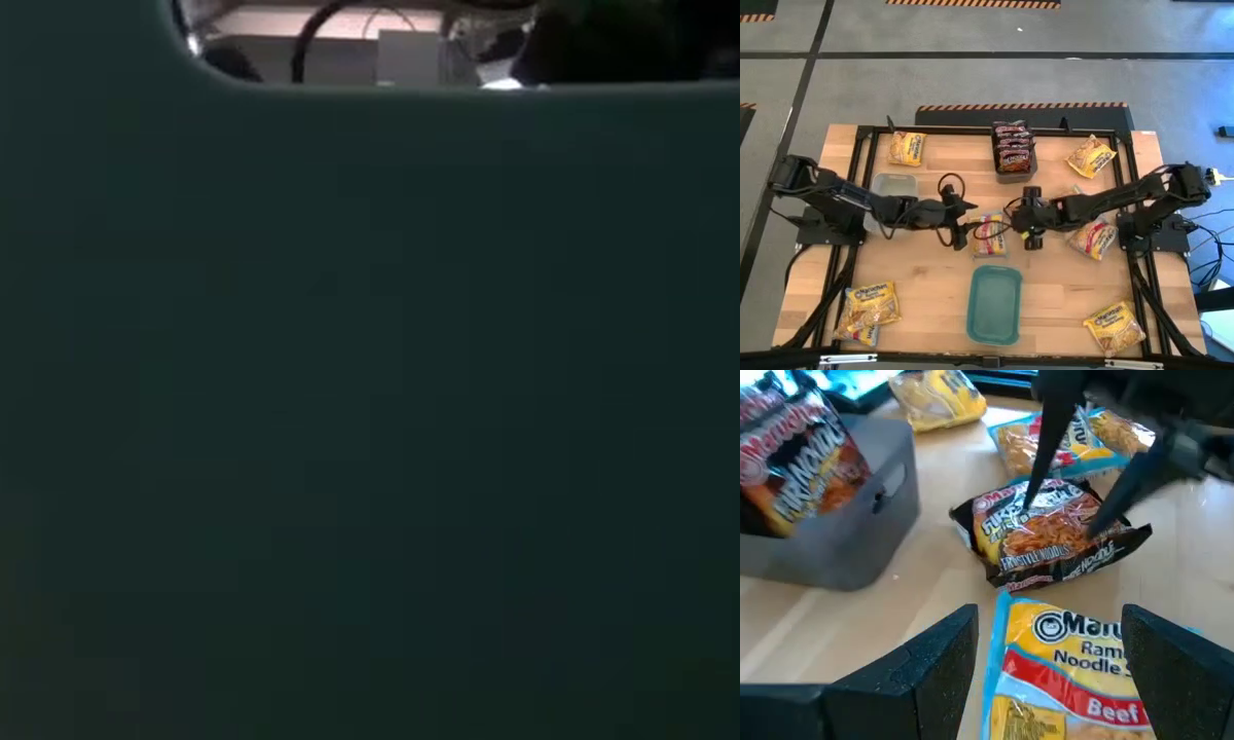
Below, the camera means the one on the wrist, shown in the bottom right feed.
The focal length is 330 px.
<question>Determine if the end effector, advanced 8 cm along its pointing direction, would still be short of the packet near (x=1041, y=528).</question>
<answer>Yes</answer>
